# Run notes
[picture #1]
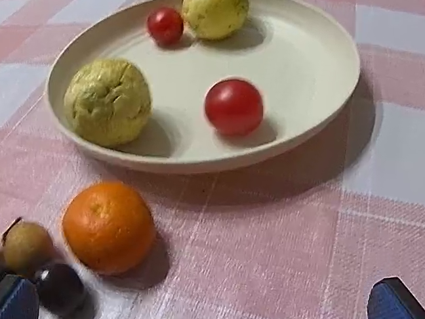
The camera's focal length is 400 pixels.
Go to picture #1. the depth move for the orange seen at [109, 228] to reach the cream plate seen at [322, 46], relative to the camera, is farther
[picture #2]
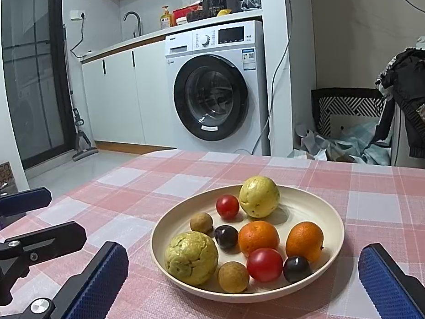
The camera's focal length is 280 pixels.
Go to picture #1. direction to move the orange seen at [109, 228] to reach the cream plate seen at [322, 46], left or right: right
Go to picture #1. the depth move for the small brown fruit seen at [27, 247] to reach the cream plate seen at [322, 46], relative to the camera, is farther
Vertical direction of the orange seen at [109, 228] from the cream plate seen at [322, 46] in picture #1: down
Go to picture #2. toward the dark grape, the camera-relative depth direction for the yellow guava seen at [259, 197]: closer
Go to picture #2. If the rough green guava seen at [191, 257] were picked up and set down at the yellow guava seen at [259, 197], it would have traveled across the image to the right.
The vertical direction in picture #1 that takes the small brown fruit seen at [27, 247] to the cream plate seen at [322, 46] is up.
